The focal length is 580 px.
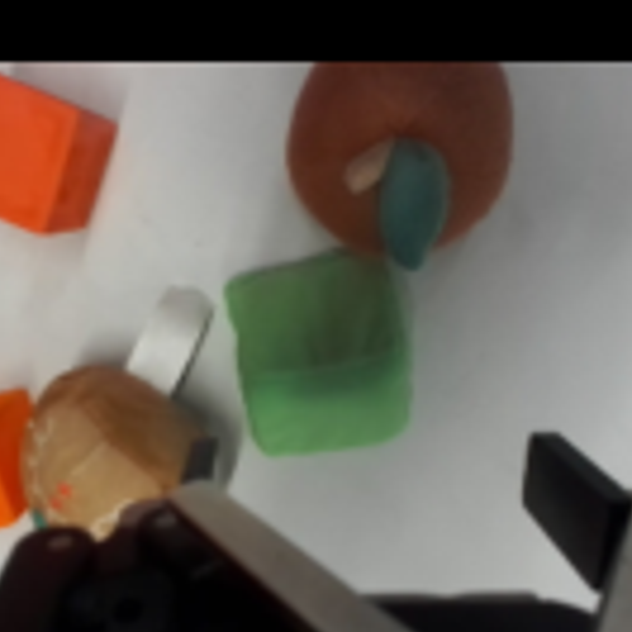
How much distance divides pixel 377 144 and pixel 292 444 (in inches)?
5.56

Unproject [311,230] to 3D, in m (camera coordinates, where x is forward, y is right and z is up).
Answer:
(0.295, -0.003, 0.043)

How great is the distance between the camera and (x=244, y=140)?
11.27 inches

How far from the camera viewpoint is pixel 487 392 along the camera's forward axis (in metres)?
0.314

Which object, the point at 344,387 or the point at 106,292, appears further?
the point at 106,292

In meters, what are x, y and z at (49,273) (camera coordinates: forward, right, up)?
(0.293, -0.140, 0.023)

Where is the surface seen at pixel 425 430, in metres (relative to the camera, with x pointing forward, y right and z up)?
(0.317, 0.059, -0.063)

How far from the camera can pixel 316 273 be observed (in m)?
0.279

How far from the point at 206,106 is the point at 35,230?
0.332ft

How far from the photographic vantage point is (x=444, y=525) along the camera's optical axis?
1.076ft

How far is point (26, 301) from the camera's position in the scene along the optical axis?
296 millimetres

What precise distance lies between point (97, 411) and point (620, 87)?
0.922ft

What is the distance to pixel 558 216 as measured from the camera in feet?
0.979

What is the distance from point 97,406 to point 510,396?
0.695 feet

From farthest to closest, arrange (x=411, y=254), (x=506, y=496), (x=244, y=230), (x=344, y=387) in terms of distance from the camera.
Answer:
(x=506, y=496), (x=244, y=230), (x=344, y=387), (x=411, y=254)

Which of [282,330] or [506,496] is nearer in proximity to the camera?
[282,330]

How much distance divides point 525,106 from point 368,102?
0.351 feet

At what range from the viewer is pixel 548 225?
0.299 metres

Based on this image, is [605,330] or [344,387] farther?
[605,330]

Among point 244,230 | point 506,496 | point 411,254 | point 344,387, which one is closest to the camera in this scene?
point 411,254

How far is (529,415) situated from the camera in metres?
0.317

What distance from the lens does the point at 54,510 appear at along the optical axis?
0.240 m

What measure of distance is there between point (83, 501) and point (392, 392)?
14.7 centimetres
